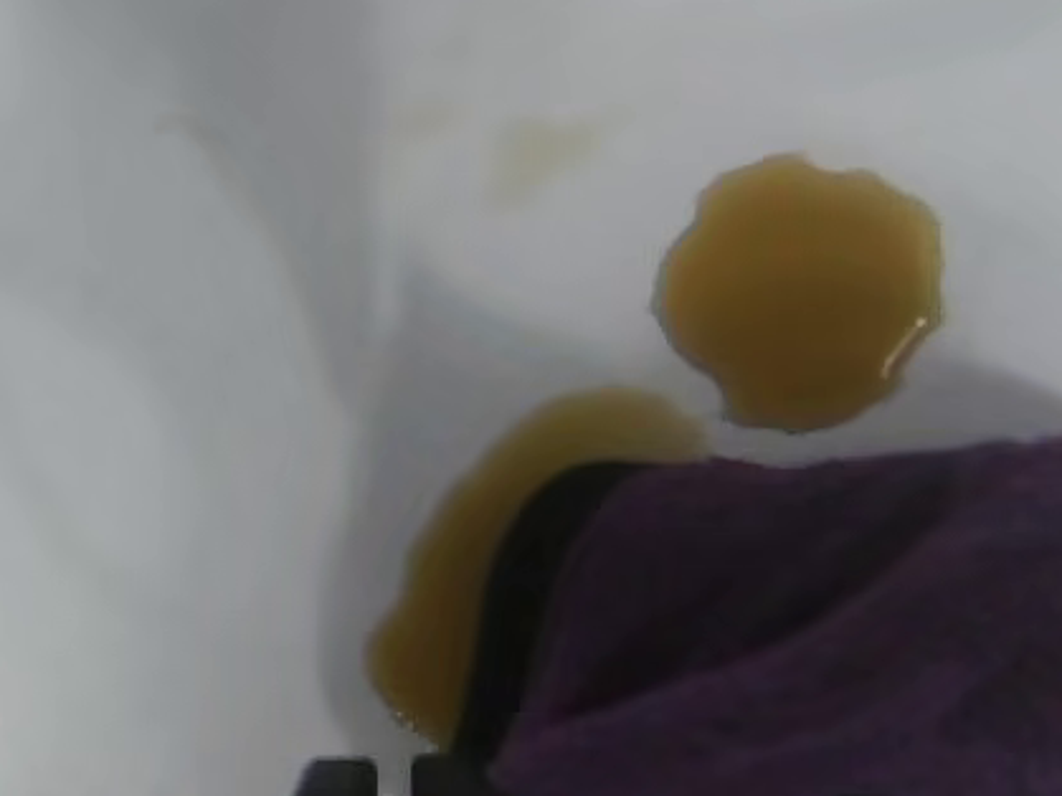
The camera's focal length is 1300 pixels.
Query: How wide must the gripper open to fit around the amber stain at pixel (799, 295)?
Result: 2.9 centimeters.
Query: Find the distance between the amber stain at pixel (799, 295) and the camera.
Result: 15.5 centimeters.
